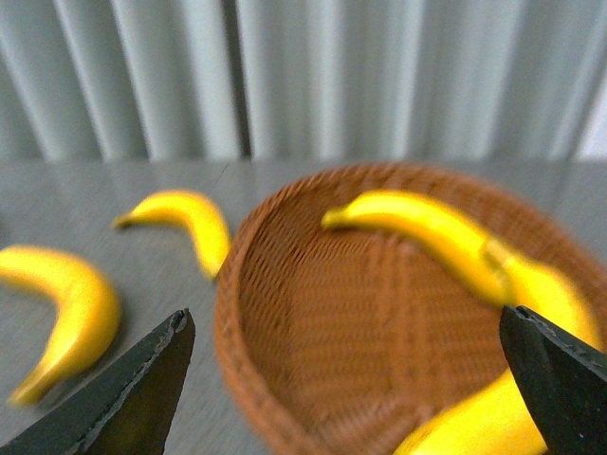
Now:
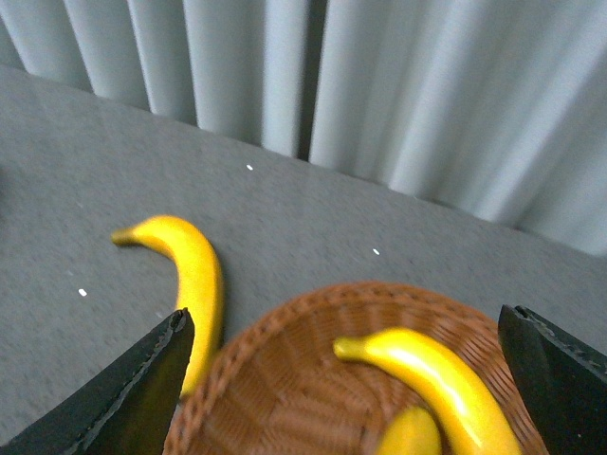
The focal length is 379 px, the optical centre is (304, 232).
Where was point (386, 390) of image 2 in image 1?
[372, 240]
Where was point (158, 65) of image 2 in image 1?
[108, 111]
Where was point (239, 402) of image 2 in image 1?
[269, 257]
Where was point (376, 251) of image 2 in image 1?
hidden
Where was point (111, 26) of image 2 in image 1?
[59, 89]
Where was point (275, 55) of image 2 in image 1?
[207, 73]
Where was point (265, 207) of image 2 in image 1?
[232, 184]
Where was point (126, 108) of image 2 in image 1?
[82, 157]
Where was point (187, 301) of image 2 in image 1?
[200, 226]
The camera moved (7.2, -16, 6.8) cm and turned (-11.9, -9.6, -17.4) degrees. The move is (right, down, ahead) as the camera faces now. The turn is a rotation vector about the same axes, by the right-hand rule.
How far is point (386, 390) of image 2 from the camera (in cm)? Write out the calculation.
In image 1: (372, 240)
Lens distortion: small
With the camera's turn undone = (372, 240) rotated by (11.9, 9.6, 17.4) degrees = (447, 191)
Parallax in y = 191 - 390 = -199 px
Pixels from centre = 191 - 232 = -41 px
Depth = (focal length · move down - pixels from centre · move ahead) / parallax = (379 · (-16) - (-41) · 6.8) / (-199) = (-6064 - (-278.8)) / (-199) = -5785.2 / (-199) = 29.1 cm
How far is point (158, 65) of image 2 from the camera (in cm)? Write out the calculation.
In image 1: (108, 111)
Lens distortion: small
With the camera's turn undone = (108, 111) rotated by (11.9, 9.6, 17.4) degrees = (224, -19)
Parallax in y = -19 - 65 = -84 px
Pixels from centre = -19 - 232 = -251 px
Depth = (focal length · move down - pixels from centre · move ahead) / parallax = (379 · (-16) - (-251) · 6.8) / (-84) = (-6064 - (-1706.8)) / (-84) = -4357.2 / (-84) = 51.9 cm
